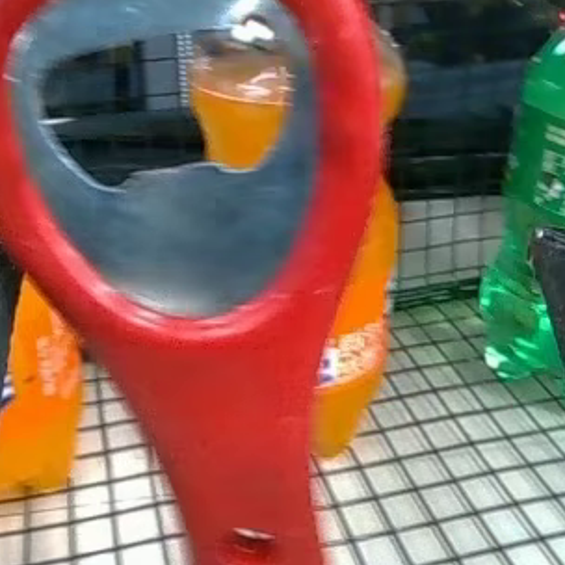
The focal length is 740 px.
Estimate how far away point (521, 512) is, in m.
0.217
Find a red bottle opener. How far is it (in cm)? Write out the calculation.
Pixel: (201, 274)
Opposite edges: (6, 247), (357, 247)
Size in pixels = 357 - 6 = 351 px
Actual size ≈ 4.0 cm
Depth = focal length · actual size / size in pixels = 740 · 4.0 / 351 = 8.4 cm
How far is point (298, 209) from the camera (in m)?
0.083
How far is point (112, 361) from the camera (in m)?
0.087
